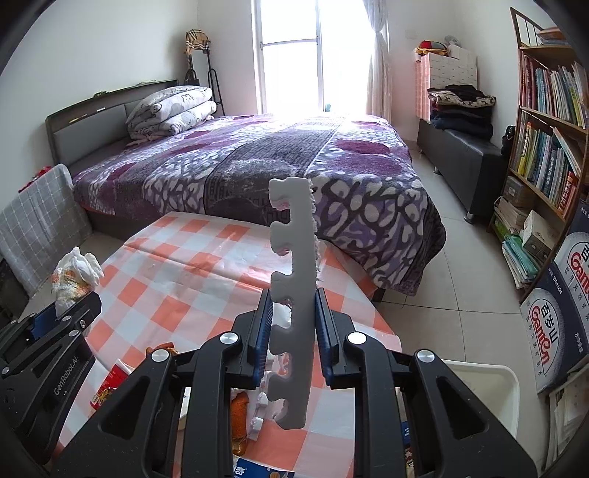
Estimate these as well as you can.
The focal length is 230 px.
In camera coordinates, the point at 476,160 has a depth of 761 mm.
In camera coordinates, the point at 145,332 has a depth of 279 mm.
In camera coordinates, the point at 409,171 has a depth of 510 mm.
